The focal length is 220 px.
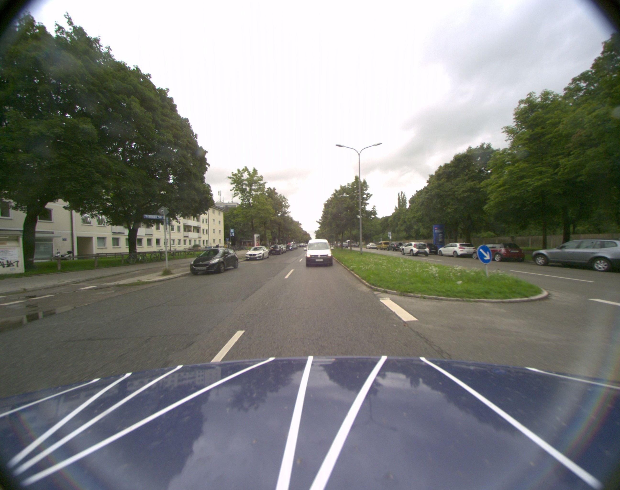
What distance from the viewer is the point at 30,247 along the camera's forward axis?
520 inches

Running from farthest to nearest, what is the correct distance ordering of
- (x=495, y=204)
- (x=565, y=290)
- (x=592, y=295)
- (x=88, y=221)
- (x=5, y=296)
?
(x=88, y=221), (x=495, y=204), (x=5, y=296), (x=565, y=290), (x=592, y=295)

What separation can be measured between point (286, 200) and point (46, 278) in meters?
38.3

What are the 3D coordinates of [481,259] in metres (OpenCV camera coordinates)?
(5.17, 0.37, 6.61)

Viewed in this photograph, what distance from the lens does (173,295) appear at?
7639mm

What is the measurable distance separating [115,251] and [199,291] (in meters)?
33.4

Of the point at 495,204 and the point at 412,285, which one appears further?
the point at 495,204

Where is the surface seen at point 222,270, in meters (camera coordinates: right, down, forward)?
(-5.13, 1.30, 12.58)

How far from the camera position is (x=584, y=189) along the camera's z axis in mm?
16231

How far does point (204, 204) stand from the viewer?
2275 cm

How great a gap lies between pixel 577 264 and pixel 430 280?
36.3ft

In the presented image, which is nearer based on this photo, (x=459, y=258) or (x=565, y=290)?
(x=565, y=290)

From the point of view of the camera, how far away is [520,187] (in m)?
15.4

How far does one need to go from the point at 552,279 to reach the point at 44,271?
959 inches

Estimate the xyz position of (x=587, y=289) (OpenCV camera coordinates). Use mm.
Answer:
(8858, 1342, 6981)

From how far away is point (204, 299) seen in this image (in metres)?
6.99

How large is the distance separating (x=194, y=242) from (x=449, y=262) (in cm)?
5328

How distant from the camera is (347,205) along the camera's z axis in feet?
77.3

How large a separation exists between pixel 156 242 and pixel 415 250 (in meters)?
42.8

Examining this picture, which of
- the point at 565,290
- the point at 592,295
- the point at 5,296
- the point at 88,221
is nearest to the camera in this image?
the point at 592,295

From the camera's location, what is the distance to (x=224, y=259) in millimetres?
13123

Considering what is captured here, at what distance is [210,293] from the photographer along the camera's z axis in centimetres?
783

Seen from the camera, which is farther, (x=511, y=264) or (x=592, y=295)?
(x=511, y=264)
